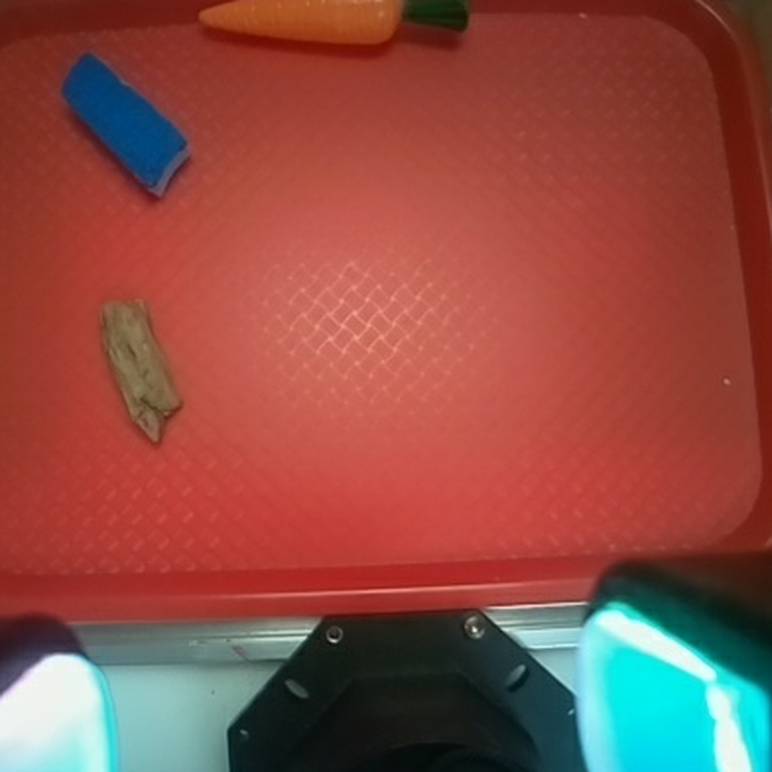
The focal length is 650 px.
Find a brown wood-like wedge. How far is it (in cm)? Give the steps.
Location: (140, 367)
Endpoints: (114, 301), (162, 424)
Apparent size = √((162 − 114)² + (424 − 301)²) = 132 px
Real size ≈ 6.0 cm
Depth = focal length × real size / apparent size = 650 × 6.0 / 132 = 29.5 cm
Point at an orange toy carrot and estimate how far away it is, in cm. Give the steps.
Location: (316, 12)
Endpoints: (203, 11), (469, 11)
Apparent size = 469 − 203 = 266 px
Real size ≈ 12.6 cm
Depth = focal length × real size / apparent size = 650 × 12.6 / 266 = 30.8 cm
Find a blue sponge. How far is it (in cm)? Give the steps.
Location: (125, 123)
Endpoints: (102, 144), (146, 100)
Apparent size = √((146 − 102)² + (144 − 100)²) = 62 px
Real size ≈ 2.9 cm
Depth = focal length × real size / apparent size = 650 × 2.9 / 62 = 30.4 cm
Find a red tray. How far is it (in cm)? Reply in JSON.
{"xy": [542, 341], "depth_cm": 29.9}
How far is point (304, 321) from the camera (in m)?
0.299
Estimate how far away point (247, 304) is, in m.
0.299
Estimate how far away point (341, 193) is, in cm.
30.4
